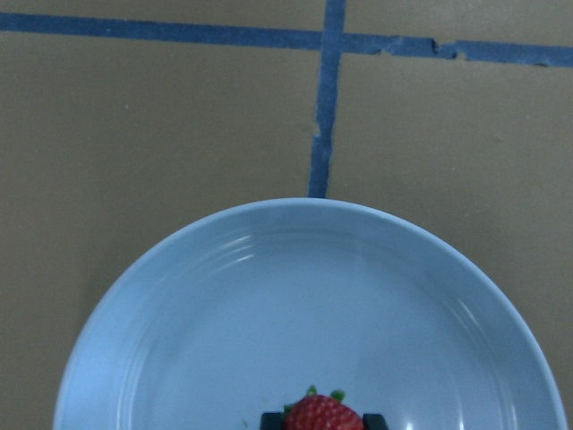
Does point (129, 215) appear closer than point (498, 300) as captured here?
No

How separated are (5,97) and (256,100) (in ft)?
0.420

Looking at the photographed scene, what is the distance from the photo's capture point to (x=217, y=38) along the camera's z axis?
0.203m

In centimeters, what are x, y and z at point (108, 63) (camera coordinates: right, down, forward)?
(-8.9, -7.5, 20.6)

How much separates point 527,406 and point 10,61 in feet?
0.939

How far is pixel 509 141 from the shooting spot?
18.9 cm

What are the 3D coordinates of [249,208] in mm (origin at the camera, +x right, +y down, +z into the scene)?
(-16, -2, 171)

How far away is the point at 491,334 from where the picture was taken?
6.63 inches

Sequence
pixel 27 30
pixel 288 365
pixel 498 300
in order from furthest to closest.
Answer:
1. pixel 27 30
2. pixel 288 365
3. pixel 498 300

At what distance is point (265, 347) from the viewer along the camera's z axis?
0.610ft

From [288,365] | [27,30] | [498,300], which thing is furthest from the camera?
[27,30]

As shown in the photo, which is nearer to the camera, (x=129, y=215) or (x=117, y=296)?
(x=117, y=296)

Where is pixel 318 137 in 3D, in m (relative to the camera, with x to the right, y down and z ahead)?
(0.014, -0.036, 0.196)

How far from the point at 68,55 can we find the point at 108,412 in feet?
0.561

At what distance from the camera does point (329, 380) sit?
18.3 cm

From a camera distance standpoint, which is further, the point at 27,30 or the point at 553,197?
the point at 27,30

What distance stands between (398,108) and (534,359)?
0.390 ft

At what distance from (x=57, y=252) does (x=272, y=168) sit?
0.112 meters

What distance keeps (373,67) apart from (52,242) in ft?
0.577

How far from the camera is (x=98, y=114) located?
20.4 centimetres

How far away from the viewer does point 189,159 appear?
7.84 inches

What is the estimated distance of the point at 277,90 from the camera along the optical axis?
0.199m

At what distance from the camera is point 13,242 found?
0.664ft
